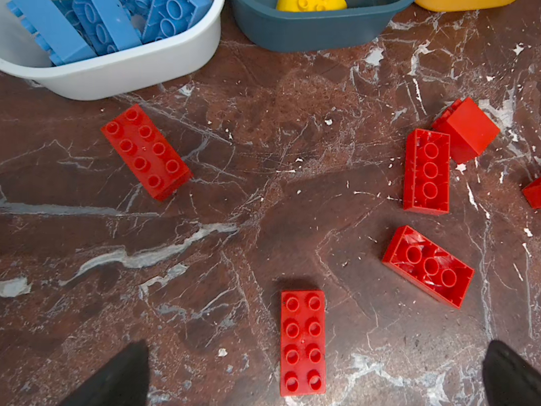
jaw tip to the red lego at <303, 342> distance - 157 millimeters
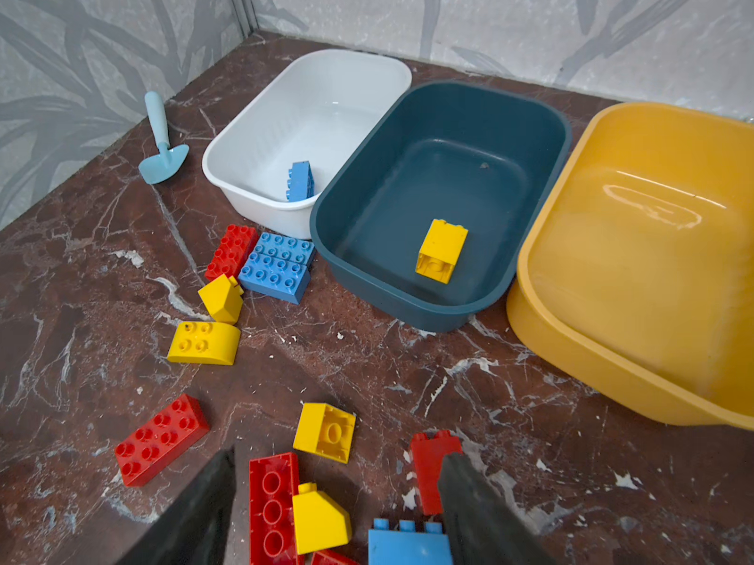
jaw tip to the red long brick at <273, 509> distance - 159 millimeters
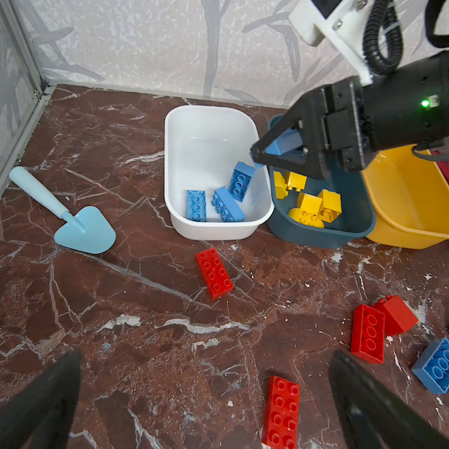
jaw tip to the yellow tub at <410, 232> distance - 425 millimeters
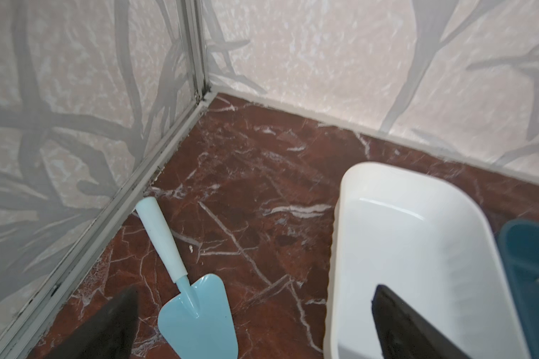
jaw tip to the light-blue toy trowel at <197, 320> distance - 196 millimeters
